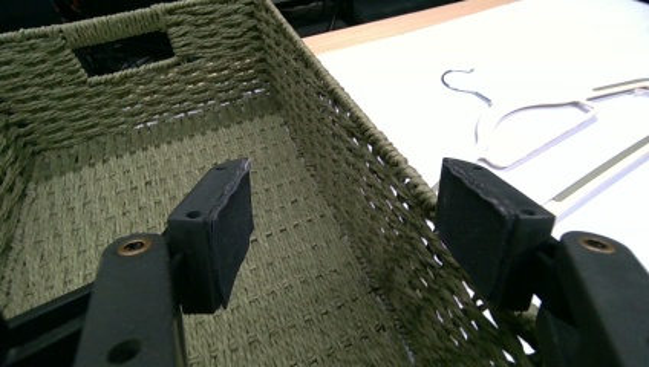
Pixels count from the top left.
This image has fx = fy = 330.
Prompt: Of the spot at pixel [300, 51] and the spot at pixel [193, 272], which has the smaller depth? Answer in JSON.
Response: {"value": "spot at pixel [193, 272]"}

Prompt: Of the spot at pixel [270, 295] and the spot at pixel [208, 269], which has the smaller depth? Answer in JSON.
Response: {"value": "spot at pixel [208, 269]"}

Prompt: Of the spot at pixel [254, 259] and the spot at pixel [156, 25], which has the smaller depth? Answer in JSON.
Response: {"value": "spot at pixel [254, 259]"}

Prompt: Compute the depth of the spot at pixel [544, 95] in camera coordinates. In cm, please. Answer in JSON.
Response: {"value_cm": 37.9}

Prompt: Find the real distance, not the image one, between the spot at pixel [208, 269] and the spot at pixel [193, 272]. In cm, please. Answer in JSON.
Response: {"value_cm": 0.4}

